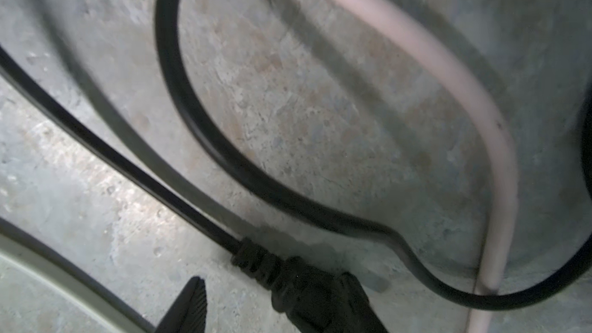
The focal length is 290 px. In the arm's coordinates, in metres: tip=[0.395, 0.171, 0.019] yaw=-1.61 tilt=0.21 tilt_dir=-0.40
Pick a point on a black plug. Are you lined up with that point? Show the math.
Black plug: pixel (304, 293)
Spot straight below the gripper: (261, 281)
Gap right in the picture: about 0.015 m
Gap up in the picture: about -0.002 m
Picture right, in the arm's axes = (cos(yaw), sin(yaw)) = (cos(-1.61), sin(-1.61)) = (-0.039, -0.999)
Picture up, in the arm's axes = (-sin(yaw), cos(yaw)) = (0.999, -0.039)
Move = gap right * picture right + gap up * picture up = 0.015 * (-0.039, -0.999) + (-0.002) * (0.999, -0.039) = (-0.003, -0.015) m
New position = tip + move = (0.395, 0.171) + (-0.003, -0.015) = (0.392, 0.156) m
Length of the move = sqrt((-0.003)^2 + (-0.015)^2) = 0.015 m
Lined up (within 0.02 m)? 0.015 < 0.02, so yes
